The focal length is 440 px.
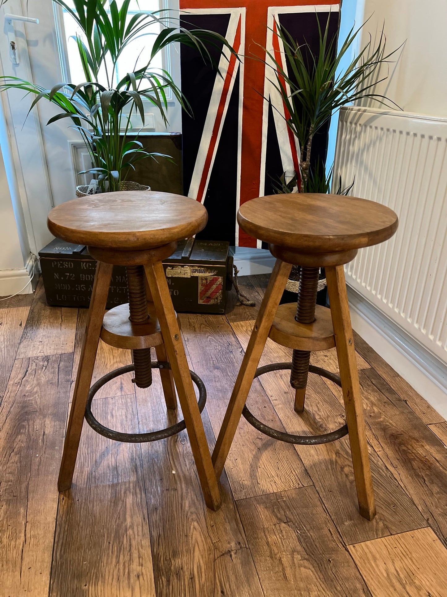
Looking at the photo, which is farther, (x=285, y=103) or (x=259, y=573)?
(x=285, y=103)

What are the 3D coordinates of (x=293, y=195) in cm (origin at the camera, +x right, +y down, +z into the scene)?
(19, -28, 121)

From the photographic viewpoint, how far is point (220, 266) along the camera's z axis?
6.93 ft

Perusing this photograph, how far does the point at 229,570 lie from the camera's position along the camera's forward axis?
1090 millimetres

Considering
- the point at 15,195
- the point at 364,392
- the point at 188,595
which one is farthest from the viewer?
the point at 15,195

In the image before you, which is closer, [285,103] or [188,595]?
[188,595]

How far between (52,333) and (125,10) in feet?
4.71

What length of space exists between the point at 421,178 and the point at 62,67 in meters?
1.94

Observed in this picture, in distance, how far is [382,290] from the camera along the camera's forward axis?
1.81m

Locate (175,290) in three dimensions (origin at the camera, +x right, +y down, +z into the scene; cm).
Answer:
(-24, -4, 220)

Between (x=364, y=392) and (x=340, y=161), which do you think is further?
(x=340, y=161)

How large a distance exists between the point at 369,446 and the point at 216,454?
1.79ft

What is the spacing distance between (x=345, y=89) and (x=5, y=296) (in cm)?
202

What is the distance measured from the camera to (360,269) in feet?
6.43

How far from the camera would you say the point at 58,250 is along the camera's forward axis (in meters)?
2.19

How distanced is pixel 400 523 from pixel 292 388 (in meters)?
0.63

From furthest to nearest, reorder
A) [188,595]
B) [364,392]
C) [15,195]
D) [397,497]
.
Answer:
1. [15,195]
2. [364,392]
3. [397,497]
4. [188,595]

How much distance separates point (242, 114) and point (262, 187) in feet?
1.22

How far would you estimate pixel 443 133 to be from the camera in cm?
139

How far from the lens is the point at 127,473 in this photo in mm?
1353

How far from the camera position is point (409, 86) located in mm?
1661

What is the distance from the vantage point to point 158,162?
237 centimetres

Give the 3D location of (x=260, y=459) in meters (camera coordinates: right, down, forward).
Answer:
(0.12, 0.52, 1.41)
